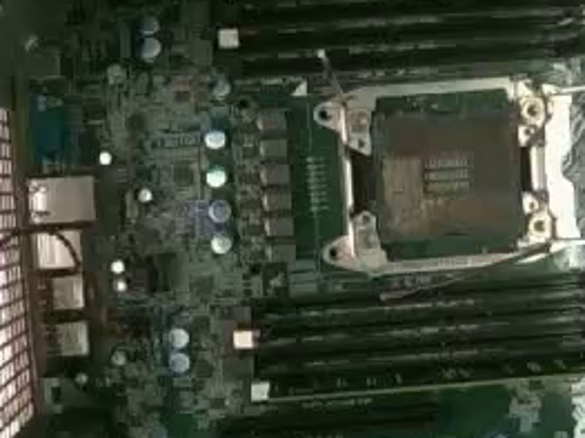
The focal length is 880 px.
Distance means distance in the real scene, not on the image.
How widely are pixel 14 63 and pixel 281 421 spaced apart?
0.566 feet

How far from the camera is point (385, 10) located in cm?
35.2

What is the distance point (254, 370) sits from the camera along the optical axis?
0.34 meters

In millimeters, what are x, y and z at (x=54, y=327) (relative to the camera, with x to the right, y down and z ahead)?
(-92, 42, 334)

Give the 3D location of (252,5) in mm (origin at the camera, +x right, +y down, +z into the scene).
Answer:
(-16, -84, 344)

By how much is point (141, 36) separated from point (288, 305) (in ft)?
0.40

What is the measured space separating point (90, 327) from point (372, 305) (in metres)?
0.11

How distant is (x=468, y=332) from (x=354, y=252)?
0.185ft

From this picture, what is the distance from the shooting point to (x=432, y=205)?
13.97 inches

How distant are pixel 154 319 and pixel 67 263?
1.81 inches

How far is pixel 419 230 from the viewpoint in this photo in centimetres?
35.5

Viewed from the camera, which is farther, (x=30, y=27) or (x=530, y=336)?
(x=530, y=336)

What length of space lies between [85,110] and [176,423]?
0.432 feet

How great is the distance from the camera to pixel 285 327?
0.35 metres

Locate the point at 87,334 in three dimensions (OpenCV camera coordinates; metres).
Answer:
(-0.080, 0.045, 0.339)

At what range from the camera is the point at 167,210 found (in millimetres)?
350

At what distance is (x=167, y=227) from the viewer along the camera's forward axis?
351mm

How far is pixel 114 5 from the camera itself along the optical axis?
1.140 ft

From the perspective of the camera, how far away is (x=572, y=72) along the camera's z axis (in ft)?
1.17
